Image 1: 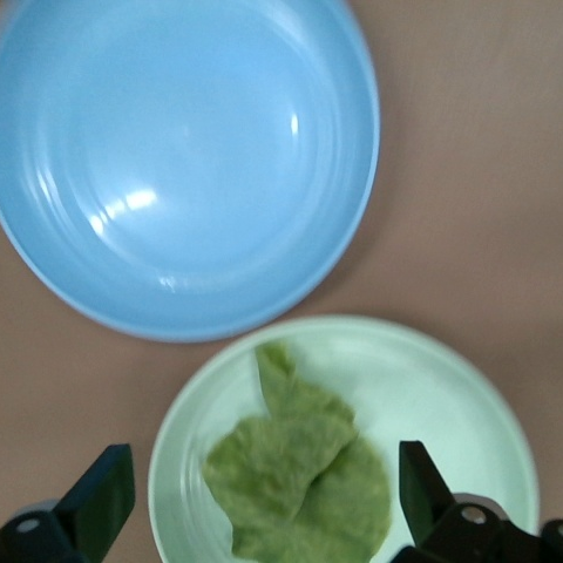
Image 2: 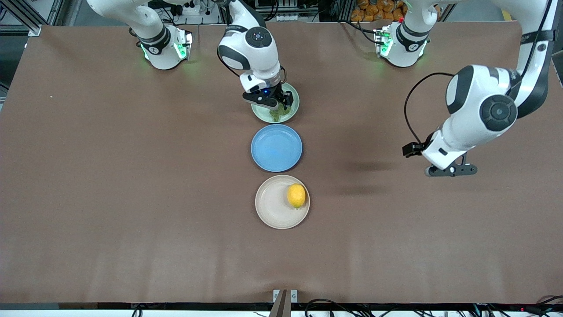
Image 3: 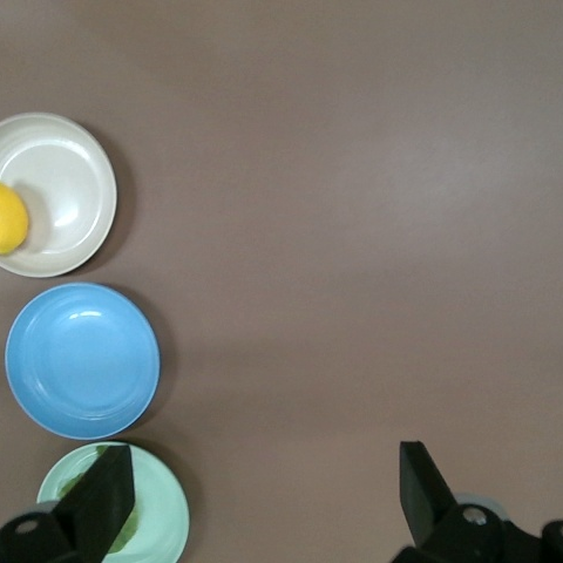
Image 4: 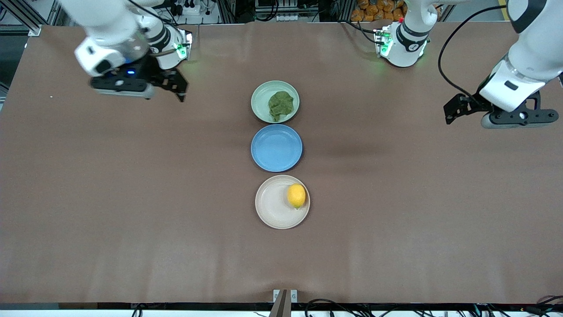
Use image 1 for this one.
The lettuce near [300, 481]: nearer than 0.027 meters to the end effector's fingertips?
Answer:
No.
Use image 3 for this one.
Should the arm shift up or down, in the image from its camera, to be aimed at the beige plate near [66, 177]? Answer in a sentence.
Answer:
Seen from the hand camera, aiming at the beige plate near [66, 177] calls for a shift up.
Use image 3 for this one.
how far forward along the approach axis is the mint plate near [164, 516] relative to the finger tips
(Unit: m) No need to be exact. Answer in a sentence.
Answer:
For the fingertips to be even with the mint plate near [164, 516], the arm must advance 0.34 meters.
